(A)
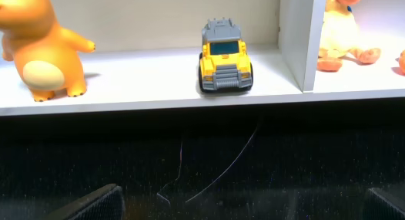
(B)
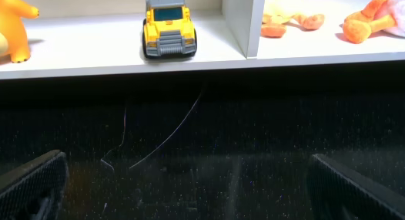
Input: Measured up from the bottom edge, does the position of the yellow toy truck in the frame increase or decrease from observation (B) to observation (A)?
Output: Decrease.
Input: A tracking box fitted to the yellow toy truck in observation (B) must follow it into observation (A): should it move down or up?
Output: Down.
